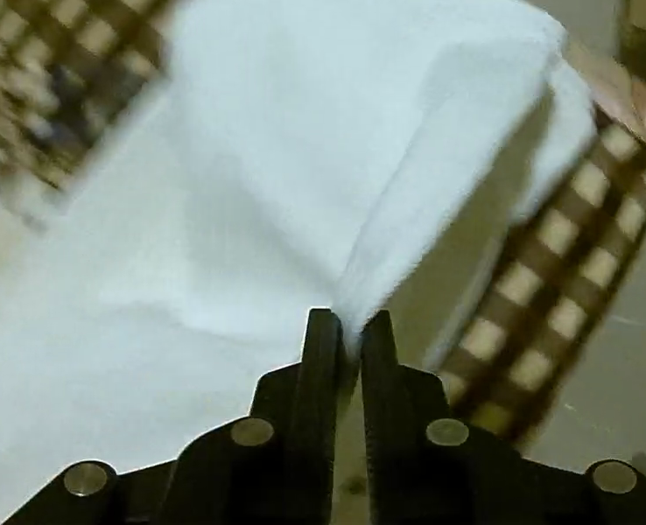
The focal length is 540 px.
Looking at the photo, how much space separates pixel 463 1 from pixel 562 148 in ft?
0.290

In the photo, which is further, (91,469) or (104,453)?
(104,453)

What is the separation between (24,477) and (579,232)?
0.314m

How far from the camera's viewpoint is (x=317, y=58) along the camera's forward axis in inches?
7.84

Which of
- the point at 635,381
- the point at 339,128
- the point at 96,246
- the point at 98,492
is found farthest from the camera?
the point at 635,381

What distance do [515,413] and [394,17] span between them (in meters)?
0.187

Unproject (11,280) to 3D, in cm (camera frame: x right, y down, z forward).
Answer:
(-17.3, 1.5, 26.5)

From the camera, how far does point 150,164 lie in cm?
25.5

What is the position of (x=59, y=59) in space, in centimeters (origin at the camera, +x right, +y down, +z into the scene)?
(-15.3, -11.1, 26.6)

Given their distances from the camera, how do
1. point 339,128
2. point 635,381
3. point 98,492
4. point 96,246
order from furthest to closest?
point 635,381, point 96,246, point 339,128, point 98,492

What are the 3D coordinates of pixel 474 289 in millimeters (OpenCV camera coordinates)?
(69, 13, 242)

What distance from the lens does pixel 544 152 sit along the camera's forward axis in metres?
0.232

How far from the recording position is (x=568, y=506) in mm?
66

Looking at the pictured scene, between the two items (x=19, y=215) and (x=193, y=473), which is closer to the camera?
(x=193, y=473)

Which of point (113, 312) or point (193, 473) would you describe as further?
point (113, 312)

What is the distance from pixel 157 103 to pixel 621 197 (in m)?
0.245

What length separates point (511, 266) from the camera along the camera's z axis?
24.2 centimetres

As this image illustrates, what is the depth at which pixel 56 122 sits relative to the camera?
0.264 metres

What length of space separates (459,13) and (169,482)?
0.191 metres

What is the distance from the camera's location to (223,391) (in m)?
0.222

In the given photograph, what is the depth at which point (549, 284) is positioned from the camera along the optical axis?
0.243 m

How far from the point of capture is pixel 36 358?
0.254 m

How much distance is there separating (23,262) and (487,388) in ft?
0.816
